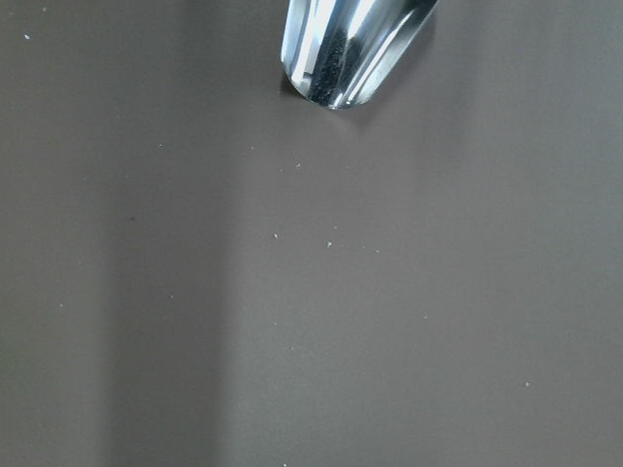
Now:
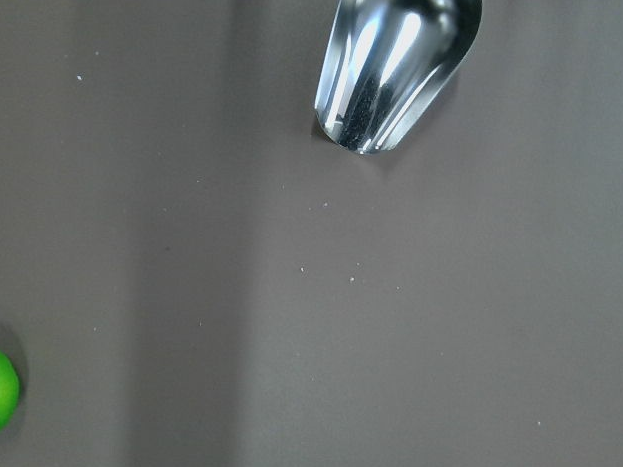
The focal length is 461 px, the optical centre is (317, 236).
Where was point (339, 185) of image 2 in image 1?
[312, 144]
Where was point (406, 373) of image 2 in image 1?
[388, 337]
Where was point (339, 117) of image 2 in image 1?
[307, 74]
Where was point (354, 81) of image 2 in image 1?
[322, 32]
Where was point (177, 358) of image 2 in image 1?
[150, 332]
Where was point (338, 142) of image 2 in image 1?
[309, 98]
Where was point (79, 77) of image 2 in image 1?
[26, 36]
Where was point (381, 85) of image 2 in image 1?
[351, 36]
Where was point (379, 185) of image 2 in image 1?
[354, 142]
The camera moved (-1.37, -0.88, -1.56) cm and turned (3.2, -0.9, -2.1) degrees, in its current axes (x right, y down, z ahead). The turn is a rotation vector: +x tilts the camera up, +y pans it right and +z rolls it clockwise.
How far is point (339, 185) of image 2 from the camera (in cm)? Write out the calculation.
Match in image 1: (312, 144)
Lens distortion: small
Without the rotation = (312, 144) rotated by (-3.2, 0.9, 2.1) degrees = (322, 171)
Parallax in x = 322 − 339 = -17 px
Pixels from centre = 322 − 317 = 5 px
Depth = (focal length × move right − pixels from centre × move ahead) ÷ parallax = (461 × (-1.37) − 5 × (-1.56)) ÷ (-17) = (-631.57 − (-7.8)) ÷ (-17) = -623.77 ÷ (-17) = 36.7 cm
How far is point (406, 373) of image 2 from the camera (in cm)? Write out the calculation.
Match in image 1: (388, 337)
Lens distortion: small
Without the rotation = (388, 337) rotated by (-3.2, 0.9, 2.1) degrees = (392, 367)
Parallax in x = 392 − 406 = -14 px
Pixels from centre = 392 − 317 = 75 px
Depth = (focal length × move right − pixels from centre × move ahead) ÷ parallax = (461 × (-1.37) − 75 × (-1.56)) ÷ (-14) = (-631.57 − (-117)) ÷ (-14) = -514.57 ÷ (-14) = 36.8 cm
